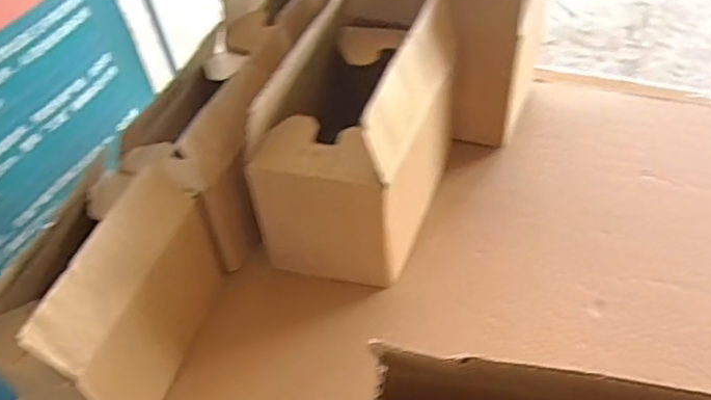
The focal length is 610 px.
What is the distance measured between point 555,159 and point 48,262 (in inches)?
22.02

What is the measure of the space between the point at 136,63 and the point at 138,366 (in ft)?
2.032

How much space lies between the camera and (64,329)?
44.5cm

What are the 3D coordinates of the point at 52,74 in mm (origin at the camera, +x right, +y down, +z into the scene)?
(-423, -174, 874)

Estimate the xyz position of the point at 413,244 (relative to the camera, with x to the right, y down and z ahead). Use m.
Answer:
(0.064, 0.049, 0.666)

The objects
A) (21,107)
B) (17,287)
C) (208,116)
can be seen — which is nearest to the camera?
(17,287)

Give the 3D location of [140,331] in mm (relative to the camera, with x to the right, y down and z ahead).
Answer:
(-182, 113, 518)

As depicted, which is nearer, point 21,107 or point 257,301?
point 257,301

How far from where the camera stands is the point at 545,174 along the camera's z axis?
0.725 meters

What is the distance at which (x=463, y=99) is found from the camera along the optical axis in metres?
0.711

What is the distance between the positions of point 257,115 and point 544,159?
382mm

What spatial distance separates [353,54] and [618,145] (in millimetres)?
352

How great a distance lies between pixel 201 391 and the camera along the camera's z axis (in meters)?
0.582

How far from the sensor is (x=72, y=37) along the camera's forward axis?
0.889 m

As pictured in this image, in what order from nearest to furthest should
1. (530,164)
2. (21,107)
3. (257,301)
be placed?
(257,301) → (530,164) → (21,107)

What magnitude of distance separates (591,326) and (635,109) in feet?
1.107

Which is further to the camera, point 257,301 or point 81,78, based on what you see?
point 81,78

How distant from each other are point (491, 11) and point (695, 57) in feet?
5.796

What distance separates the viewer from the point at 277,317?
0.637 metres

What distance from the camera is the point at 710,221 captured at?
664 mm

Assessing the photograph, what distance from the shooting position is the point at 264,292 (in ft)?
2.155

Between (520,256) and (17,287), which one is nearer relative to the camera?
(17,287)

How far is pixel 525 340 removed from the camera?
58.4 cm
